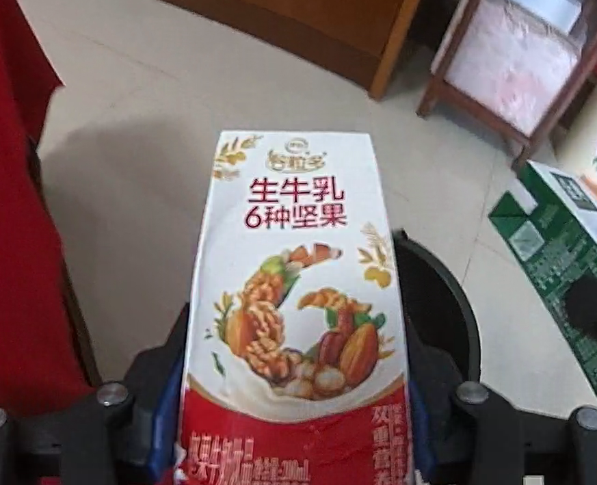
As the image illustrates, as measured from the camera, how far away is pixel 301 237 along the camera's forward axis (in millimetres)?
109

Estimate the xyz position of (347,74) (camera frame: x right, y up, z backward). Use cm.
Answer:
(12.2, 41.4, -96.8)

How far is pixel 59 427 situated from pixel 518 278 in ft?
2.78

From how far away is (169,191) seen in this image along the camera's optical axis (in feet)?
2.32

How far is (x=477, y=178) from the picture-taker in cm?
89.0

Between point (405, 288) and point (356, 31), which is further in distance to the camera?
point (356, 31)

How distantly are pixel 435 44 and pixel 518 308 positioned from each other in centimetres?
88.2

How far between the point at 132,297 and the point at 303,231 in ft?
1.80

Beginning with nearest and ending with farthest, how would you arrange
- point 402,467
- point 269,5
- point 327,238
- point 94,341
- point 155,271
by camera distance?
point 402,467
point 327,238
point 94,341
point 155,271
point 269,5

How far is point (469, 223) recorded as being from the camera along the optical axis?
81.1 centimetres

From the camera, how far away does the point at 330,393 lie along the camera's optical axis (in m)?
0.09

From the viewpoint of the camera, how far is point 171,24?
1000 millimetres

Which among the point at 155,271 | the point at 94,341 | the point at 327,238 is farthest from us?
the point at 155,271

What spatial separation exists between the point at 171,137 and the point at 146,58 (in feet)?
0.98

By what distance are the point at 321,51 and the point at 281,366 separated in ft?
3.27

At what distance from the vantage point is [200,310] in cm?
9.7

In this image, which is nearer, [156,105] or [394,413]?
[394,413]

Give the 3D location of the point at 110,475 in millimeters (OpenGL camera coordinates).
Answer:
(-30, -38, -55)

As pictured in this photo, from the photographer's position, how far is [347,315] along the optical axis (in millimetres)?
97

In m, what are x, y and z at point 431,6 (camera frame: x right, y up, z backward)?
(0.416, 0.717, -1.089)

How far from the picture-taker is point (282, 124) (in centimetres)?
85.6

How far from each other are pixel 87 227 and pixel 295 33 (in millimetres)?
684

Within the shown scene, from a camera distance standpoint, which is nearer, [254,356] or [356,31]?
[254,356]
